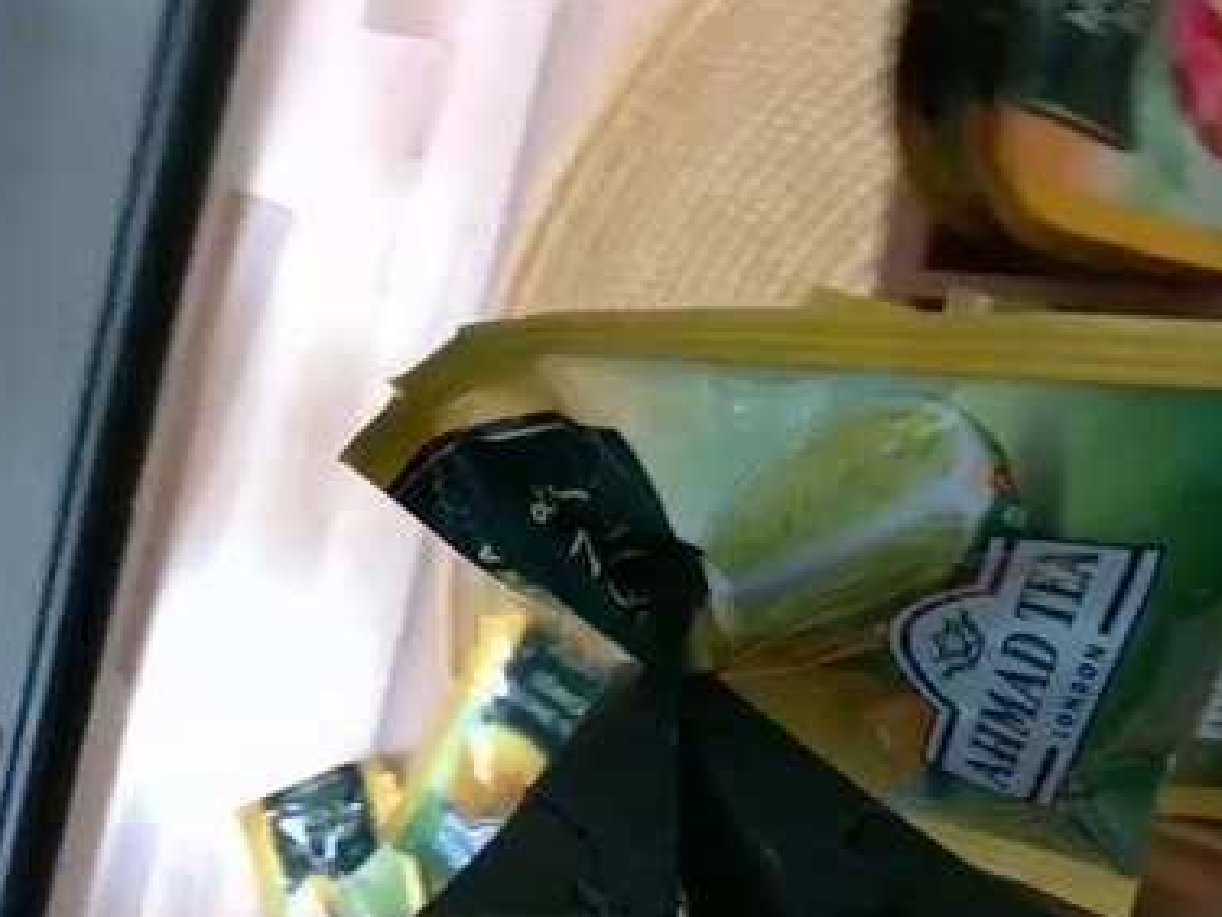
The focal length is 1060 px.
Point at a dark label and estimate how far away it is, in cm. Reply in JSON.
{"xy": [628, 603], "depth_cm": 10.5}
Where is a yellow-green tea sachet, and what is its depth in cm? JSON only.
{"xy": [970, 557], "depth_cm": 9.3}
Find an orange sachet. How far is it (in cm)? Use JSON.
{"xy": [1197, 102], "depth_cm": 12.6}
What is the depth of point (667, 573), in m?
0.102
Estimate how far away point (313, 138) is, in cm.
31.7
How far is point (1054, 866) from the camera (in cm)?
10.7
